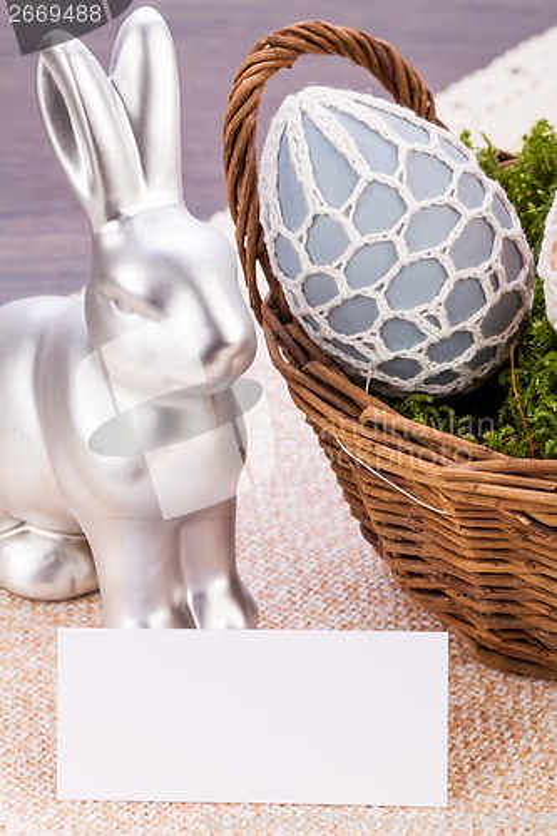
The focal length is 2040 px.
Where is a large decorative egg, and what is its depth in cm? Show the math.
Position in the image: (390, 241)
Opposite edges: (290, 97), (484, 375)
Span in the image = sqrt((484 - 290)**2 + (375 - 97)**2) = 339 px
True span ~ 8.0 cm
Distance from the camera = focal length * true span / span in the image = 2040 * 8.0 / 339 = 48.1 cm
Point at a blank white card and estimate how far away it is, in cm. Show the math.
Position in the image: (253, 716)
Opposite edges: (59, 713), (444, 719)
Span in the image = sqrt((444 - 59)**2 + (719 - 713)**2) = 385 px
True span ~ 8.7 cm
Distance from the camera = focal length * true span / span in the image = 2040 * 8.7 / 385 = 46.1 cm
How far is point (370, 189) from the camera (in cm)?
47.6
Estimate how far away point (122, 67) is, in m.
0.469
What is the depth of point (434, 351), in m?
0.487
